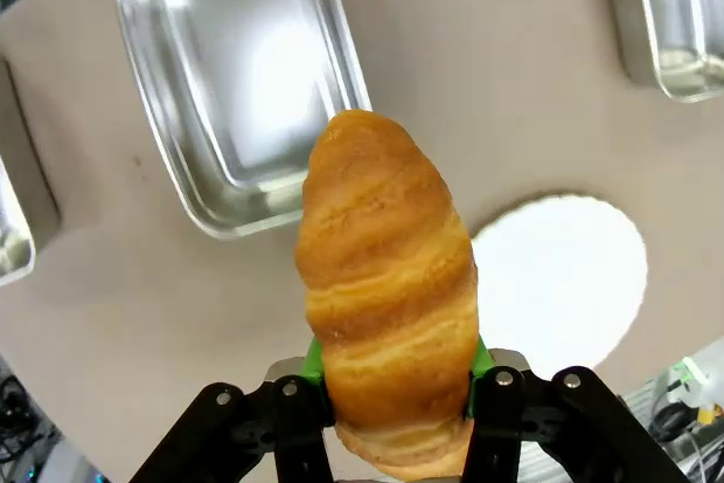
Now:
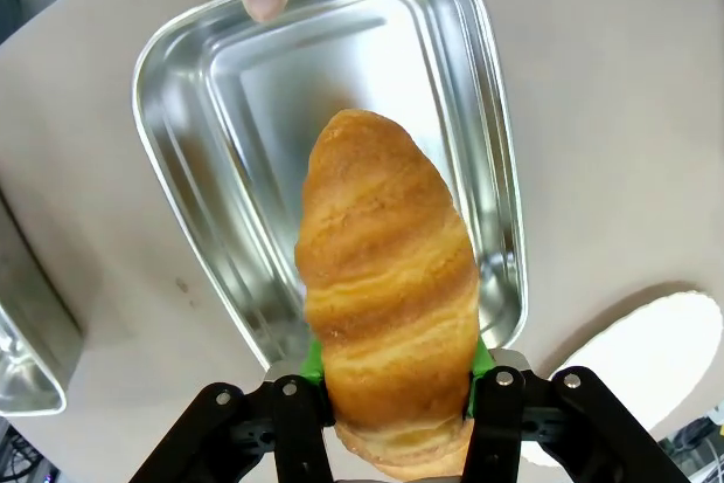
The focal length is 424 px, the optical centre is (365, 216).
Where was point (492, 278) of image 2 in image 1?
hidden
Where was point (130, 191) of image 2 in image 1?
[110, 87]
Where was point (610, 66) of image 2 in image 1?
out of view
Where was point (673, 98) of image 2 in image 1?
[528, 13]
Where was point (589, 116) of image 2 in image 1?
[445, 25]
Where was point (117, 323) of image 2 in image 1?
[87, 203]
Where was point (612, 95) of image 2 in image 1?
[465, 9]
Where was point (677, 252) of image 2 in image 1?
[567, 157]
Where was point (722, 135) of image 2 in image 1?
[593, 48]
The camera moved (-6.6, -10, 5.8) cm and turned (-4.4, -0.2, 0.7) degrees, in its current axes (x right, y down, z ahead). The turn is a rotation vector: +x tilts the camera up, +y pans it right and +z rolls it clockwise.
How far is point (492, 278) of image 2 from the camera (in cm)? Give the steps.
Match in image 1: hidden, so can't triangulate
Estimated depth ≈ 21.9 cm
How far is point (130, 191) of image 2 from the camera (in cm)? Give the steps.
Match in image 1: (110, 87)
Lens distortion: too large to triangulate
Estimated depth ≈ 20.0 cm
